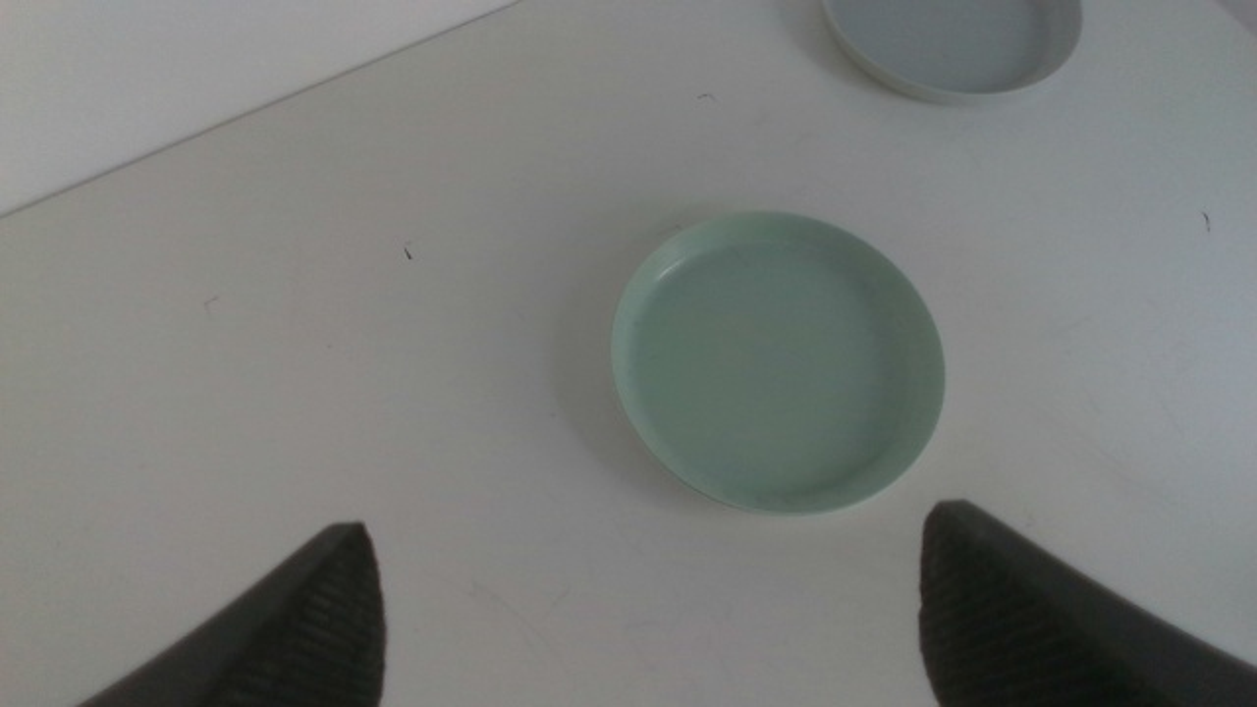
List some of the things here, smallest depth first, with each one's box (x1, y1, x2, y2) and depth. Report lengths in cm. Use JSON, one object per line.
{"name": "green plate", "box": [613, 212, 945, 515], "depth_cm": 52.5}
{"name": "gray plate", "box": [823, 0, 1082, 104], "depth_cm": 64.8}

